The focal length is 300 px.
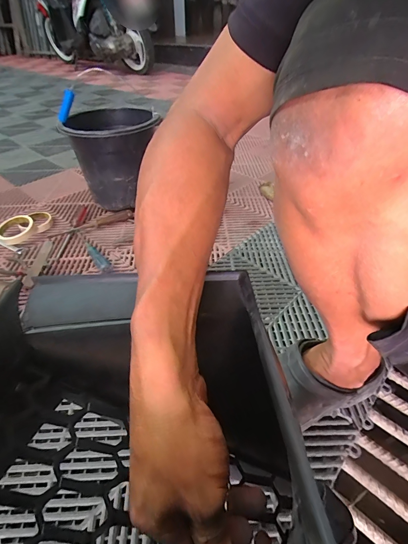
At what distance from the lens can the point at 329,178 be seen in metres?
0.152

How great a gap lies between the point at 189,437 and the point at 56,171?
129.7 cm

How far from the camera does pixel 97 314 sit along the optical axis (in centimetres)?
26.1

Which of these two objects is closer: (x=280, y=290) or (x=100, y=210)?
(x=280, y=290)

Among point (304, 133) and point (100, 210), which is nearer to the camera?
point (304, 133)

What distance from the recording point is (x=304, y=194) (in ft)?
0.559

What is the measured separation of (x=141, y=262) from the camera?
9.04 inches

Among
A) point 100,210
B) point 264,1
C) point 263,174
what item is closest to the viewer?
point 264,1

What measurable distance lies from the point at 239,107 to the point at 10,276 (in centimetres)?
68.0

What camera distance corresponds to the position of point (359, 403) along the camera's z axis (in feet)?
1.466

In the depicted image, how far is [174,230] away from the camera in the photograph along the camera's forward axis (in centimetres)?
22.7

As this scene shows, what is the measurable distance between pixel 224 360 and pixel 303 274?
120 millimetres

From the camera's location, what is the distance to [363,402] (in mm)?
452

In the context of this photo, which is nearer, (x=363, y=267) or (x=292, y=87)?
(x=292, y=87)

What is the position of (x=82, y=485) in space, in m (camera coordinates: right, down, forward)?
(-0.087, 0.153, 0.213)

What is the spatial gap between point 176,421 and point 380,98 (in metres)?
0.192

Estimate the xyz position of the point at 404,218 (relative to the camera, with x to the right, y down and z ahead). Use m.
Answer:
(0.109, -0.029, 0.162)

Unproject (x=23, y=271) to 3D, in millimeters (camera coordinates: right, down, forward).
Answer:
(-429, -2, 705)

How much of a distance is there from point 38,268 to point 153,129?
456mm

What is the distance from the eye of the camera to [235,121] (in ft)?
0.829

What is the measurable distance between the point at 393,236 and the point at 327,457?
0.357 metres

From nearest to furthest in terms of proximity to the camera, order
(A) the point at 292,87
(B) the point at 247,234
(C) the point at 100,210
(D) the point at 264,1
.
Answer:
(A) the point at 292,87 < (D) the point at 264,1 < (B) the point at 247,234 < (C) the point at 100,210

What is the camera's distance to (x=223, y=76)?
23.6 cm
